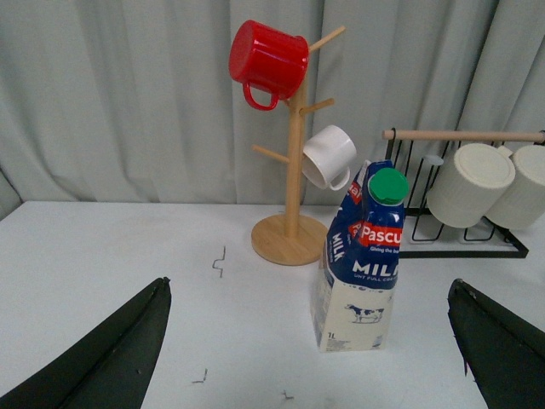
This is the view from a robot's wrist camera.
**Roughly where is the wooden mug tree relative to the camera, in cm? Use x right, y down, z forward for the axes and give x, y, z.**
(2.5, 4.6, 53.4)

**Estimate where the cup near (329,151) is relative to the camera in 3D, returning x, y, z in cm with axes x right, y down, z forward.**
(8.0, -8.1, 47.0)

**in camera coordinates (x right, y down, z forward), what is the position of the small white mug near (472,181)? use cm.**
(24.8, -3.6, 41.9)

